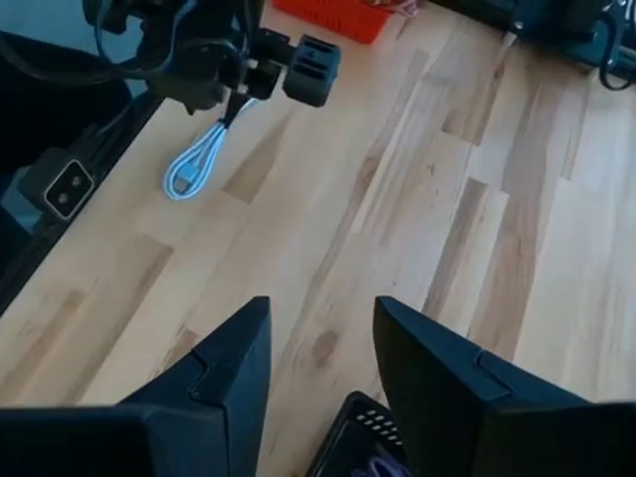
- Gripper-view vertical move to the black basket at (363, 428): down
- approach-axis distance from the fingertips to the black basket (mm): 163
- the black basket sideways correction (mm): right: 48
